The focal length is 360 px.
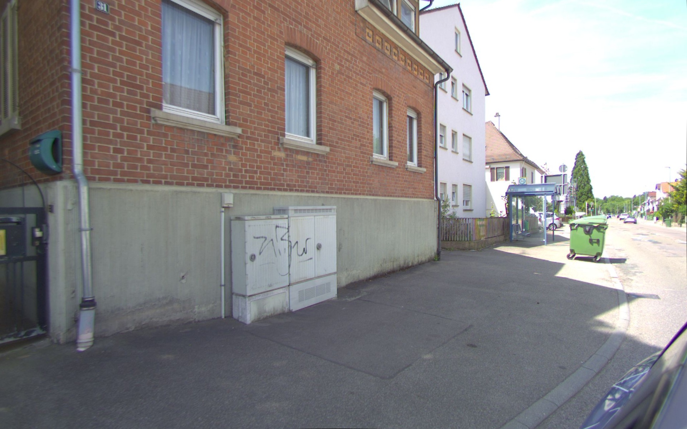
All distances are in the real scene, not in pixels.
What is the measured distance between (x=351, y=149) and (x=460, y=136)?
13206mm

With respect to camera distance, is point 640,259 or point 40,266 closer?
point 40,266

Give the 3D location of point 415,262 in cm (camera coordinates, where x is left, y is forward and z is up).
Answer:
(-200, 924, -132)

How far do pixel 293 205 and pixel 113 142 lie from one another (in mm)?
2389

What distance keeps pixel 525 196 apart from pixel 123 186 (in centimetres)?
2026

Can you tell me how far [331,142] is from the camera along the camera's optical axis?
6.57 m

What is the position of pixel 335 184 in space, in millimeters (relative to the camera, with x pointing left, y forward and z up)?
(72, 6638, 465)

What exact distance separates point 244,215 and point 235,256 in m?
0.54

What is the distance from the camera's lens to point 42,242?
328 cm

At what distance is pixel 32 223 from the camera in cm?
372

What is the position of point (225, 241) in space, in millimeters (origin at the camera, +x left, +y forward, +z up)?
(1482, 4633, -386)

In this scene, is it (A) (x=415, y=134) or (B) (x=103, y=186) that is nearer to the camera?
(B) (x=103, y=186)

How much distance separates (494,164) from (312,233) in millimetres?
36711

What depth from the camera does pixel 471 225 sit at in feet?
45.0

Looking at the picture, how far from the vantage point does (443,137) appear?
1694 centimetres

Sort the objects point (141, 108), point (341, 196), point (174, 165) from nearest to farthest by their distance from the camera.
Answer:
1. point (141, 108)
2. point (174, 165)
3. point (341, 196)

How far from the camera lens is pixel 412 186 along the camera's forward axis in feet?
30.5

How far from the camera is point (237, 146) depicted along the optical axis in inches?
191

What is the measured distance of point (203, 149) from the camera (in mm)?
4463

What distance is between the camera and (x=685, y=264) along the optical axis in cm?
1035

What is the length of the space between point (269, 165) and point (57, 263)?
282cm

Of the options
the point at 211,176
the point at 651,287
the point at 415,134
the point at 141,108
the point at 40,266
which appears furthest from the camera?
the point at 415,134

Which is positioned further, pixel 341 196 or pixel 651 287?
pixel 651 287
